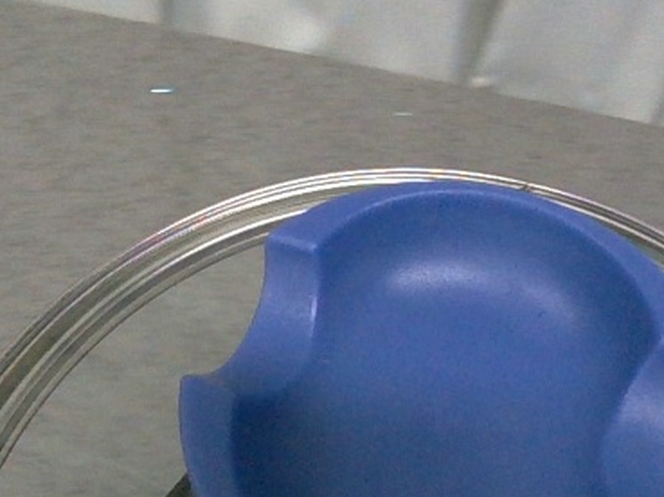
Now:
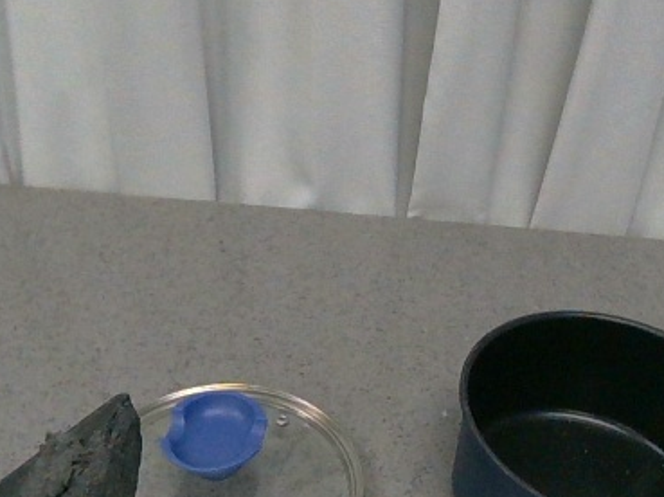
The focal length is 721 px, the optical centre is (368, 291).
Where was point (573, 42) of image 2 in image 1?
out of view
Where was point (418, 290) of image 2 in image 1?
hidden
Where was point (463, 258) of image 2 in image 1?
[562, 174]
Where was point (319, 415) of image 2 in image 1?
out of view
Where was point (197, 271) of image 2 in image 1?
[109, 160]
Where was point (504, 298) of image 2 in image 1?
hidden
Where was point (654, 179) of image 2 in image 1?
out of view
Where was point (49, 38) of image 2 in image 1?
out of view
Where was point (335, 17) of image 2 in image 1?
out of view
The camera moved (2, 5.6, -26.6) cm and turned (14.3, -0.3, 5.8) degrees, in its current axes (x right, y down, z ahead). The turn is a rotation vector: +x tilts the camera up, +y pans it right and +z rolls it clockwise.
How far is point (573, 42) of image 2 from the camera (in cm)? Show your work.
Match in image 1: out of view, so can't triangulate
Estimated depth ~ 63.5 cm
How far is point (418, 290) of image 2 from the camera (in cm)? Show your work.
Match in image 1: hidden, so can't triangulate
Estimated depth ~ 62.7 cm
